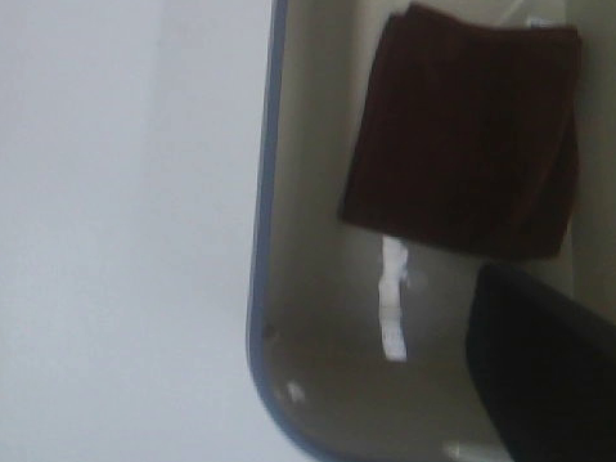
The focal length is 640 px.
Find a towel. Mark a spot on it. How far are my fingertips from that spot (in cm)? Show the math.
Where the fingertips would meet: pixel (223, 317), depth ≈ 12.0 cm
Towel: pixel (463, 165), depth ≈ 45.7 cm
Ahead = object depth - fingertip depth = 45.7 - 12.0 = 33.7 cm
Right of the fingertips ≈ 17.0 cm
Down from the fingertips ≈ -2.1 cm
Straight-line distance = sqrt(ahead^2 + right^2 + down^2) = sqrt(33.7^2 + 17.0^2 + (-2.1)^2) = 37.8 cm
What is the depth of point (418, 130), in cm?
46.2
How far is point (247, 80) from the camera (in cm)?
47.3
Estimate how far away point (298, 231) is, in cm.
45.1
